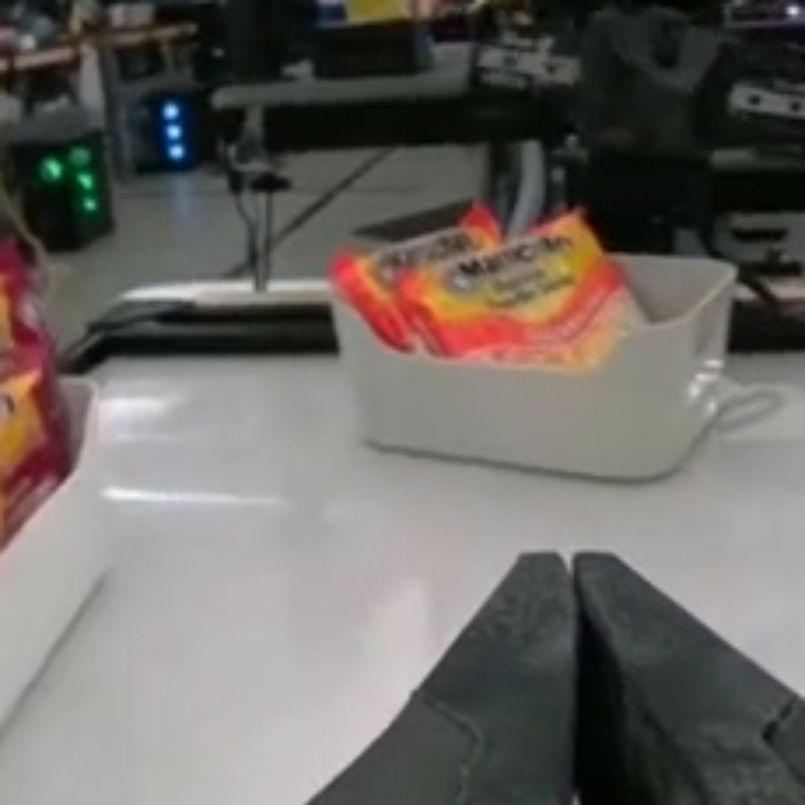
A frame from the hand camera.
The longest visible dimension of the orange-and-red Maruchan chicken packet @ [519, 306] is 10.5 cm.
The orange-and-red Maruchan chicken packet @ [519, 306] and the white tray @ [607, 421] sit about 8.3 cm from each other.
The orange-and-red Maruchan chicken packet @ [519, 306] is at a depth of 59.0 cm.
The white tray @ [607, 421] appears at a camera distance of 54.8 cm.
